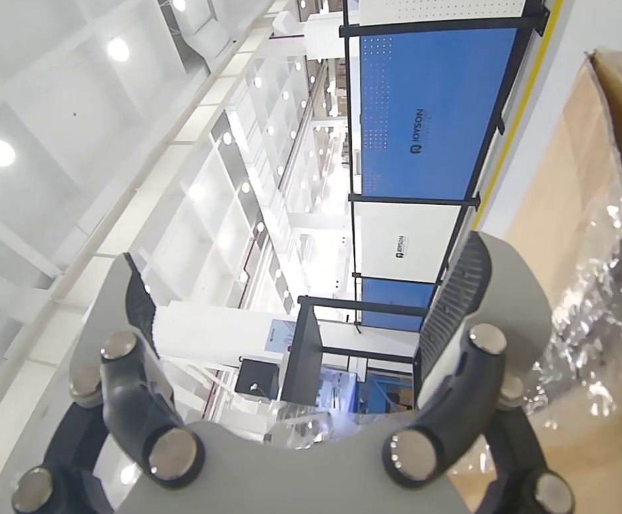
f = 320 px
the spot at pixel [615, 354] depth value: 0.11 m
Euclidean the spot at pixel [615, 354]–the spot at pixel [417, 111]: 2.42 m
lens-to-spot at pixel [504, 116] distance: 2.18 m
farther from camera (the spot at pixel [417, 111] vs the spot at pixel [366, 37]): the spot at pixel [417, 111]
the spot at pixel [352, 19] camera range: 1.83 m
range to the spot at pixel [390, 129]: 2.36 m
